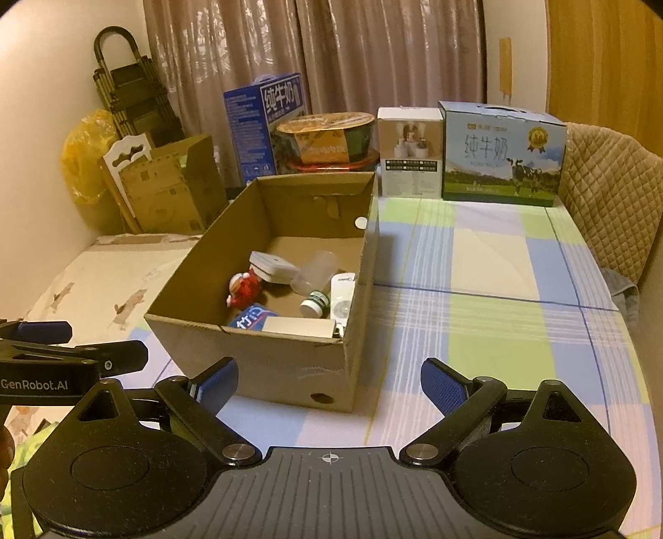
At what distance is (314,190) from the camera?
1.697ft

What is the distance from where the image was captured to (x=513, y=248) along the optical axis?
493 mm

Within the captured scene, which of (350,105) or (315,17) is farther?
(350,105)

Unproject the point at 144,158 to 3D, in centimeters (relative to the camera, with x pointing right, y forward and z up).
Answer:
(-94.3, 131.7, 57.8)

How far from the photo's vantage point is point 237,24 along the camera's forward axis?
1.264 meters

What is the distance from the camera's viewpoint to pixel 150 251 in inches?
46.74

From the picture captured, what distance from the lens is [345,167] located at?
0.622 metres

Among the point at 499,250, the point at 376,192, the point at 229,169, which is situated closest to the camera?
the point at 376,192

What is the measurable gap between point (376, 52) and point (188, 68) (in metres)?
1.121

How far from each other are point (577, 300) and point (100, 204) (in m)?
1.896

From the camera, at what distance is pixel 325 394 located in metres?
0.292

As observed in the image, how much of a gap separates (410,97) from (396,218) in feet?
3.593

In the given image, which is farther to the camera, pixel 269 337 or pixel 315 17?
pixel 315 17

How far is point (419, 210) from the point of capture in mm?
619

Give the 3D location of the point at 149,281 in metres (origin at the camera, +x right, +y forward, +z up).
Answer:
(-0.674, 1.022, -0.036)

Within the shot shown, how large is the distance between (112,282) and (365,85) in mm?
1506

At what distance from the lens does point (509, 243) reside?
19.87 inches

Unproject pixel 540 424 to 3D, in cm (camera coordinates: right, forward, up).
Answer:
(5.0, 5.6, -3.6)

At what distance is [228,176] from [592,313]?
199.3cm

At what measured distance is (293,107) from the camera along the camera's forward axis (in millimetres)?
696

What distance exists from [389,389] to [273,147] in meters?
0.541

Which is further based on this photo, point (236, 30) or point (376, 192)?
point (236, 30)

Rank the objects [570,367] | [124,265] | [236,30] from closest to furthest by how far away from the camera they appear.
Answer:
[570,367], [124,265], [236,30]
